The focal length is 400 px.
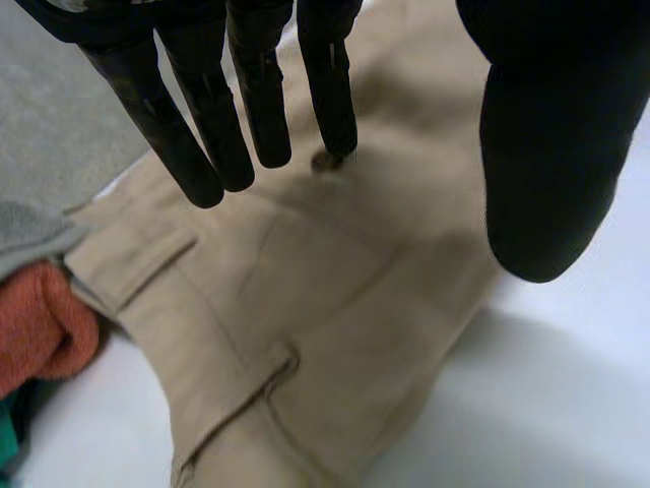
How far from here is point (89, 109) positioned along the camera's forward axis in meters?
0.575

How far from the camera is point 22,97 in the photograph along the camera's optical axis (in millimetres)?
522

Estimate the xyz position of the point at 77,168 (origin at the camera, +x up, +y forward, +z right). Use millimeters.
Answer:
(116, 579, -363)

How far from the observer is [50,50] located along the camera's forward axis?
1.737 ft

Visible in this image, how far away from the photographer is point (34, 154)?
541mm

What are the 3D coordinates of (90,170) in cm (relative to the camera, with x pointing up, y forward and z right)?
(11.5, 59.1, -35.1)

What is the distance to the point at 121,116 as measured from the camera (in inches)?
23.76

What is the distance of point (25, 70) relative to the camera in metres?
0.518

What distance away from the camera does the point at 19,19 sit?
503 millimetres

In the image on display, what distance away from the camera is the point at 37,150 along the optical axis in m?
0.543

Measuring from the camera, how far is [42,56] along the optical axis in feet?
1.723
